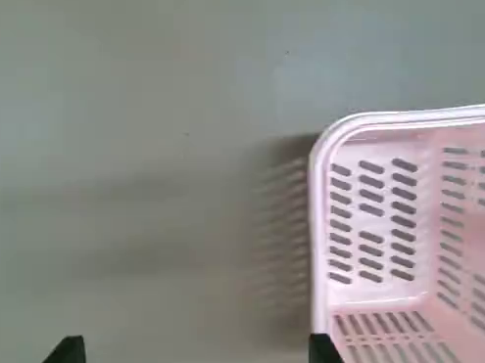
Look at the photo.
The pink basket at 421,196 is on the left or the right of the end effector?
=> Confirmed: right.
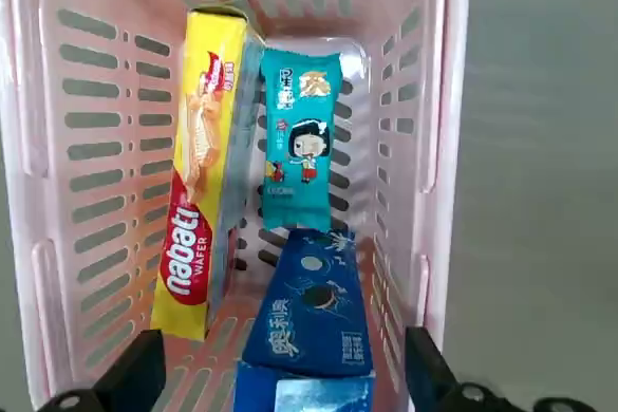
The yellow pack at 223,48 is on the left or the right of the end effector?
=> Confirmed: left.
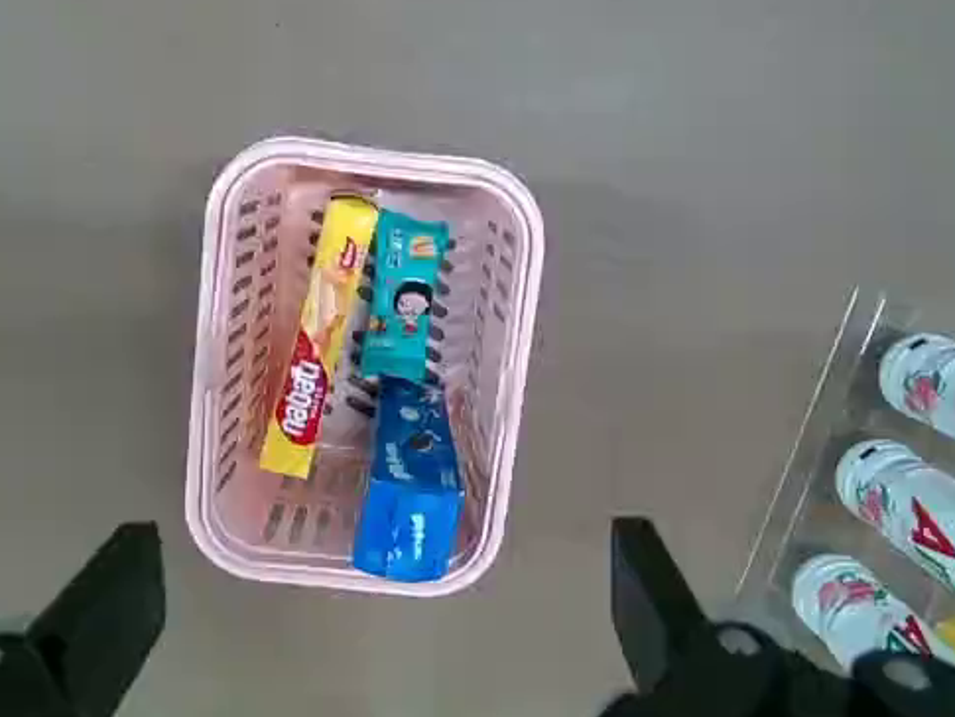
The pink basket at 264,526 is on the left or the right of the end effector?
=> Confirmed: left.
